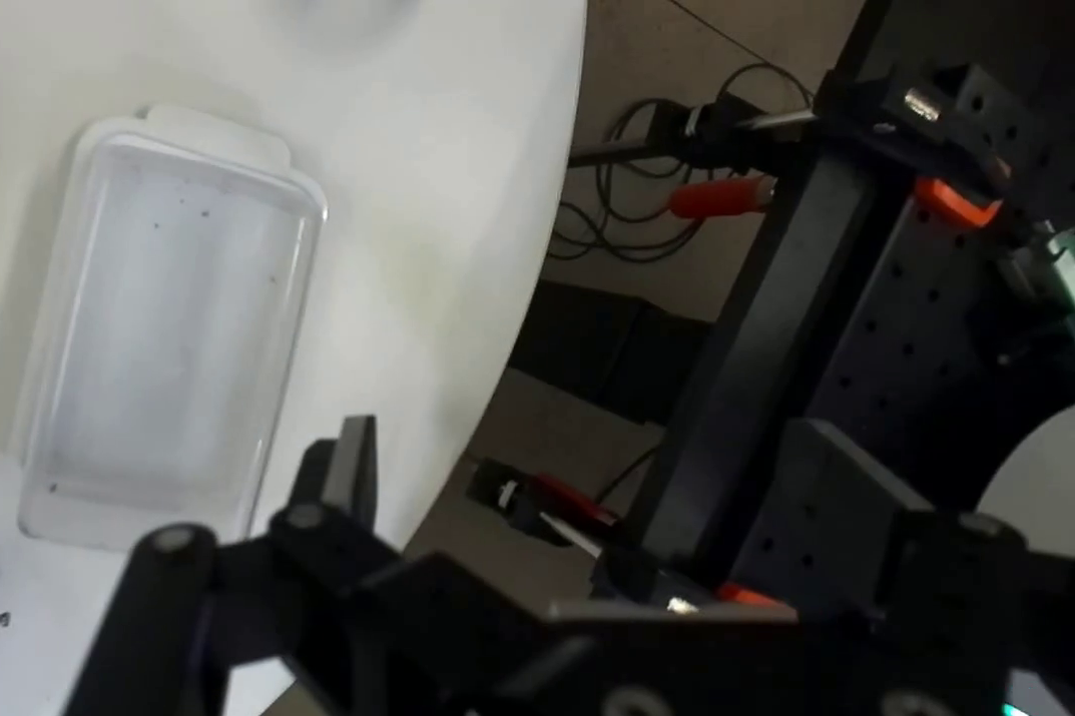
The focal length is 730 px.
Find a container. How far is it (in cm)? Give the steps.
Position in the image: (192, 213)
Opposite edges: (118, 549), (215, 118)
Span in the image = √((215 − 118)² + (549 − 118)²) = 442 px
Physical span ≈ 19.4 cm
Depth = focal length × physical span ÷ span in the image = 730 × 19.4 ÷ 442 = 32.0 cm
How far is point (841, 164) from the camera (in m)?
0.31
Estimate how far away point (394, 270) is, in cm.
35.3
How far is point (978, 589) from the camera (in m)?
0.09
